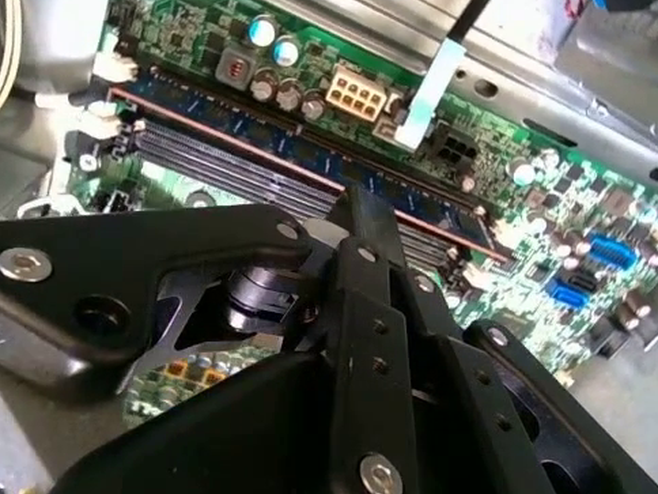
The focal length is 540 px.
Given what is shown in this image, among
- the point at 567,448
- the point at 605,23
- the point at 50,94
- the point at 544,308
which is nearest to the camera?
the point at 567,448

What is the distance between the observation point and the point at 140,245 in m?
0.086

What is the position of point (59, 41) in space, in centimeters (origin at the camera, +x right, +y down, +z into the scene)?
(-9.5, -7.3, 18.9)

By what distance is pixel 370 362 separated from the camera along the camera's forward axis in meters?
0.082

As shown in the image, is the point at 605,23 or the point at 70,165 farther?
the point at 70,165

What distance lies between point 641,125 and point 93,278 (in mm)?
140

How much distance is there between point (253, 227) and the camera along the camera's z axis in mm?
107

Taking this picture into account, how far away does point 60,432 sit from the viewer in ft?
0.208

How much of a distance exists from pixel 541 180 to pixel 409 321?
0.125 meters

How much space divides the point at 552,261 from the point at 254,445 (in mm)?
192

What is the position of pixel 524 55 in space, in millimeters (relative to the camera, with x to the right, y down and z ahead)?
(73, -72, 197)

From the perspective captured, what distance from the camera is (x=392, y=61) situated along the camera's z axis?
0.618ft

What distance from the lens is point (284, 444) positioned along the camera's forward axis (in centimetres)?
7.1

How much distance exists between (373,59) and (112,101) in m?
0.087

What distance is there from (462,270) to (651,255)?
8.4cm

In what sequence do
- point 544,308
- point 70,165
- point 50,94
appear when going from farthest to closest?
point 544,308
point 70,165
point 50,94

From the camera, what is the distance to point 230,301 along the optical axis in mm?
107

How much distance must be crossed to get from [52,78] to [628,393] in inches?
10.51

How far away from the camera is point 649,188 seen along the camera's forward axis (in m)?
0.213

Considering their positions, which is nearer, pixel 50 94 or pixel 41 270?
pixel 41 270

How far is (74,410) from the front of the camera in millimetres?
67

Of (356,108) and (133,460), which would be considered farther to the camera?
(356,108)

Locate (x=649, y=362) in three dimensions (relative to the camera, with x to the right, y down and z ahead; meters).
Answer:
(0.138, 0.050, 0.228)
